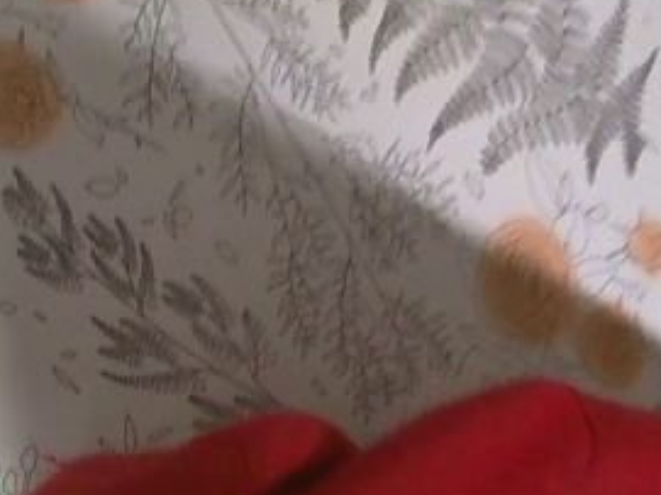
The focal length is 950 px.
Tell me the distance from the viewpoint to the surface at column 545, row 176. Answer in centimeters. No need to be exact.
33
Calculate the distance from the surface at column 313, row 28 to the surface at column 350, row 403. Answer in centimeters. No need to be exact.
11
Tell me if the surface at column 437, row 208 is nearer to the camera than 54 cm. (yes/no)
Yes
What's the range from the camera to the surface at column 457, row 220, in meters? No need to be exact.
0.31
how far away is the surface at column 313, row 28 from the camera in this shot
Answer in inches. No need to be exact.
11
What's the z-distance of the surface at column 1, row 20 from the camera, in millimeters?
234
